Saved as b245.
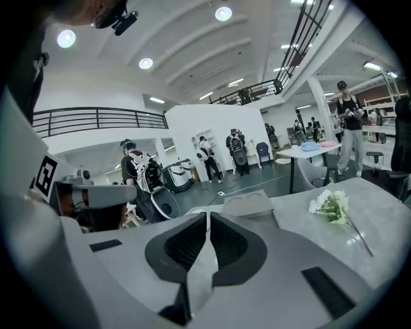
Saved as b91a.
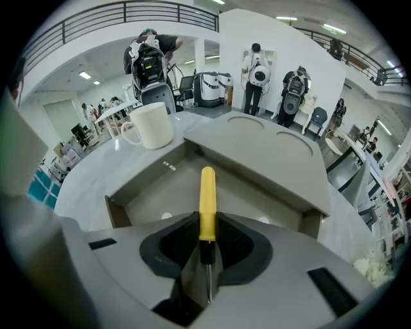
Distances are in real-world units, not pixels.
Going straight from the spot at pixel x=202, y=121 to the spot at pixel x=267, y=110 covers 3.4 metres.
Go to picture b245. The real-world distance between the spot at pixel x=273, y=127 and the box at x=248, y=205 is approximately 6.1 metres.
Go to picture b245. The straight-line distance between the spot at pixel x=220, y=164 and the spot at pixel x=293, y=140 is 4.8 metres.
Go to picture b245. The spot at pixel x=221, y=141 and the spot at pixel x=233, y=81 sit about 6.1 metres from each other.
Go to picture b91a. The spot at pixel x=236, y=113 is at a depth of 0.2 metres.
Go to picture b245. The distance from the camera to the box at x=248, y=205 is 0.4 metres.
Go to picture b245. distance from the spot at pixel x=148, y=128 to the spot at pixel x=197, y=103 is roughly 5.9 metres
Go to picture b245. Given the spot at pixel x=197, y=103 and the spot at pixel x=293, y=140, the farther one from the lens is the spot at pixel x=197, y=103.
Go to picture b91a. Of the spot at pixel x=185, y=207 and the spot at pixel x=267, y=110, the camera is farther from the spot at pixel x=267, y=110.
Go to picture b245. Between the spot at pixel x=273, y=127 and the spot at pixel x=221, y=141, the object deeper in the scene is the spot at pixel x=273, y=127.
